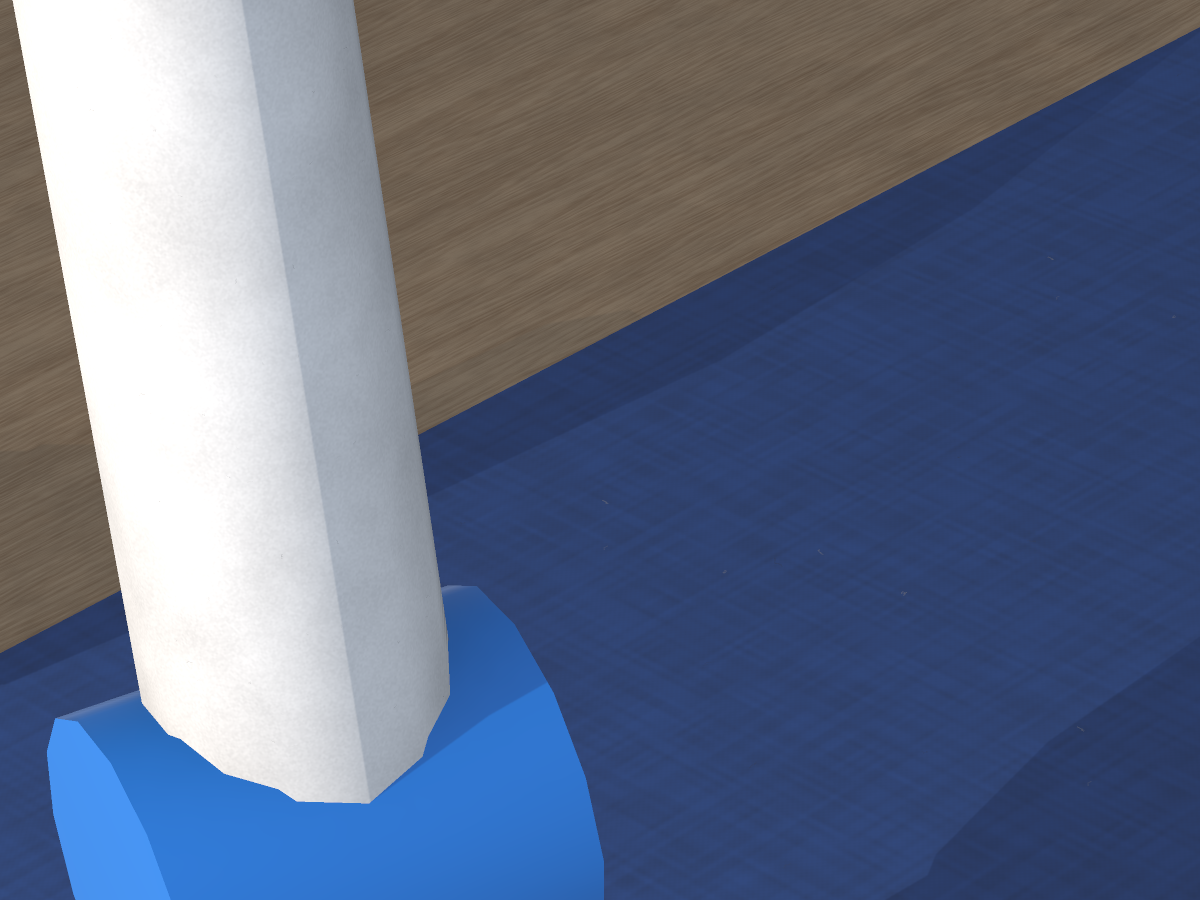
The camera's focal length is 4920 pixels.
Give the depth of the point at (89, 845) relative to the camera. 108 centimetres
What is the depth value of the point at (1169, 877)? 126 centimetres
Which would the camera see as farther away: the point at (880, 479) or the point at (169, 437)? the point at (880, 479)
